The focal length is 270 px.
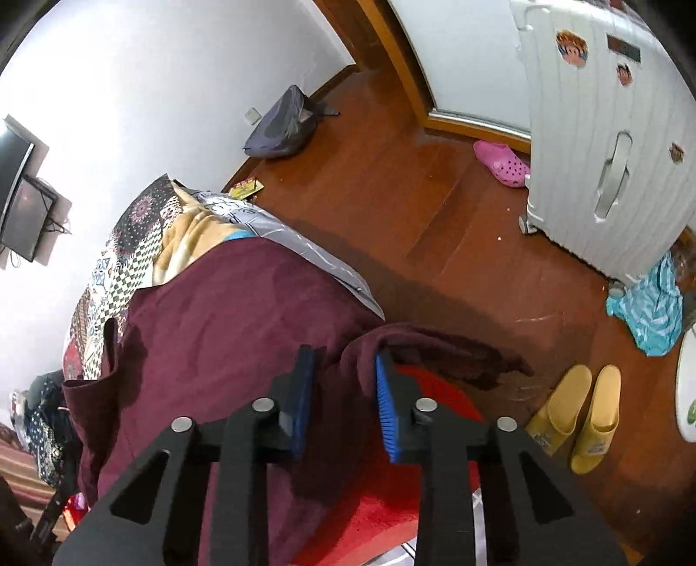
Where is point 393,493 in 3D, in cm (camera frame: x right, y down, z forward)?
(2.6, 9.8, 9.9)

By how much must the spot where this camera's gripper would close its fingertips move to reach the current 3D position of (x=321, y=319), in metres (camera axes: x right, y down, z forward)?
(-0.011, -0.020, 0.015)

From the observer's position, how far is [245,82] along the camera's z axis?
116.7 centimetres

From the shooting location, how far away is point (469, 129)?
736mm

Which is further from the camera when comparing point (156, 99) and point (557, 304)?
point (156, 99)

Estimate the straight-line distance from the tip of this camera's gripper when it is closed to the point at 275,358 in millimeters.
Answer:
35

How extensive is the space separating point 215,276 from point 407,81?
932 millimetres

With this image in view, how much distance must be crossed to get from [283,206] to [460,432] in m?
1.206

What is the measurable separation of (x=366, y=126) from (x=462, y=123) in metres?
0.532

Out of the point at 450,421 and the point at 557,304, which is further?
the point at 557,304

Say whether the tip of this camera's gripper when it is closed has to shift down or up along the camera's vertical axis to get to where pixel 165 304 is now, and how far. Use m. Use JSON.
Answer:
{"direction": "up", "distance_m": 0.022}

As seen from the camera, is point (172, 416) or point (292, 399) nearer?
point (292, 399)

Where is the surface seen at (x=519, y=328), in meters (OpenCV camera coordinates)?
(0.439, 0.096, 0.543)

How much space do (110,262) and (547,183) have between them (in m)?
1.111

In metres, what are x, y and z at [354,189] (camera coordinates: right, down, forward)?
(0.060, -0.383, 0.984)

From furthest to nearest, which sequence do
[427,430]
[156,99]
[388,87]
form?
[388,87] → [156,99] → [427,430]

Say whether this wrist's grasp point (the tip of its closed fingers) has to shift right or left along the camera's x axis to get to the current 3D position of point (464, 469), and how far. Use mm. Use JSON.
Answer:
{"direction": "right", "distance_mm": 30}

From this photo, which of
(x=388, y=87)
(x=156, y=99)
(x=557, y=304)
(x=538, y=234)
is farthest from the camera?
(x=388, y=87)

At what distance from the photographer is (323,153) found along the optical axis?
118.5cm

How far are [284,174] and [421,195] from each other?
2.483 ft

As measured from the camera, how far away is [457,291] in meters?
0.661

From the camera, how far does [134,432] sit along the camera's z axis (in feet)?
0.403

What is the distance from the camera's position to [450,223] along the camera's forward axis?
29.07 inches

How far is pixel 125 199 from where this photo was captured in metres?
1.064

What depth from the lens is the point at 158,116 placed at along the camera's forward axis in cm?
95.8

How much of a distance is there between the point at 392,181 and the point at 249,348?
0.908m

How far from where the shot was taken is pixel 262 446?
0.214 ft
